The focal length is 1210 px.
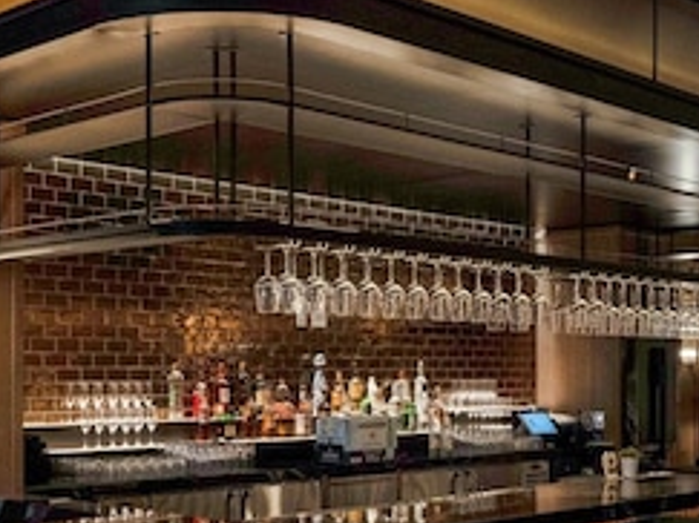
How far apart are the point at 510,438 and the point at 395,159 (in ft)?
11.1

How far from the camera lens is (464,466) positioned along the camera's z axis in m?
7.75

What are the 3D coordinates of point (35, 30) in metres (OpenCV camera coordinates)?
(-1.12, -0.82, 4.42)

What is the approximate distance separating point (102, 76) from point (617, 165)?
2.74 metres

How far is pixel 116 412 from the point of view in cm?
658

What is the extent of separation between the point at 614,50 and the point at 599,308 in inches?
54.9

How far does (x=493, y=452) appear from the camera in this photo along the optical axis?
27.3 feet

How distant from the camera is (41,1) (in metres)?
4.38

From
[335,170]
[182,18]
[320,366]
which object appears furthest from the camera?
[320,366]

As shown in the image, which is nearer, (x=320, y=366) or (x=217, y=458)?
(x=217, y=458)

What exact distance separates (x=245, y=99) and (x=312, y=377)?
12.8ft

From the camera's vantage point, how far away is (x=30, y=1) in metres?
4.51

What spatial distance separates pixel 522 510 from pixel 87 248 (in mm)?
1954

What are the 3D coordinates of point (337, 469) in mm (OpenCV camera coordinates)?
(-67, 1205, 6911)

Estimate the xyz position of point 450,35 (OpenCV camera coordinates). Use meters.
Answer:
(0.37, -0.82, 4.57)

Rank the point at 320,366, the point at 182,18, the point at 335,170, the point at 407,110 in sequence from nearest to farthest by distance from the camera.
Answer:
the point at 182,18 < the point at 407,110 < the point at 335,170 < the point at 320,366

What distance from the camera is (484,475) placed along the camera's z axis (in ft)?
26.0

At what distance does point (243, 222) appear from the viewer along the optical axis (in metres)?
4.08

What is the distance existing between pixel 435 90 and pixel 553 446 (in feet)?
14.9

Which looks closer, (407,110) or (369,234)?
(369,234)

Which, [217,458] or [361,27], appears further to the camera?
[217,458]

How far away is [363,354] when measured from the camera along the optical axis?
27.4 feet

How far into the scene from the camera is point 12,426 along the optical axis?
18.2ft
